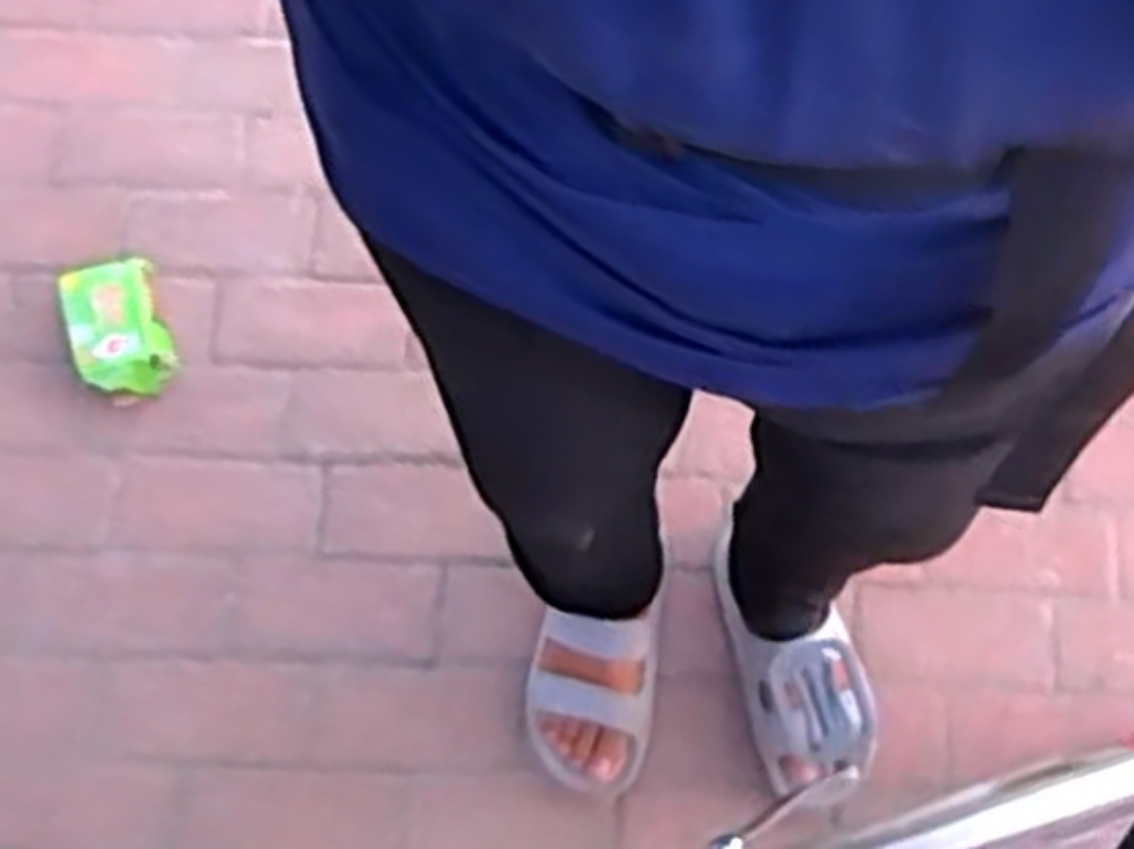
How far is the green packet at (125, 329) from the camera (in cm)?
132.3
